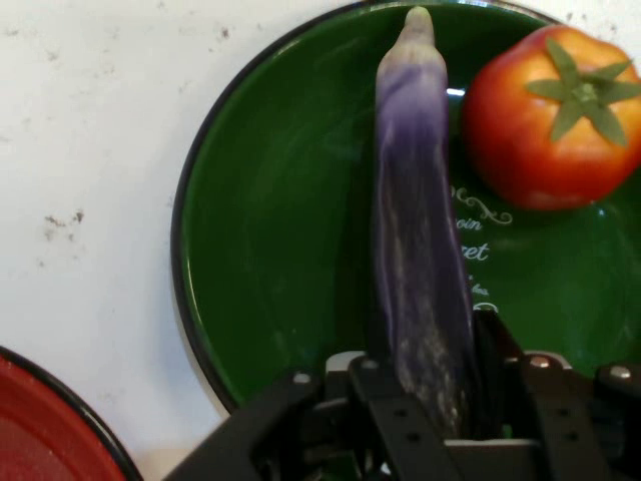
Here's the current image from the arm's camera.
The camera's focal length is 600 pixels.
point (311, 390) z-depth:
13.1 centimeters
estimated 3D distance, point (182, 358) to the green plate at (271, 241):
6.3 centimeters
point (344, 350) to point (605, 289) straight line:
11.9 centimeters
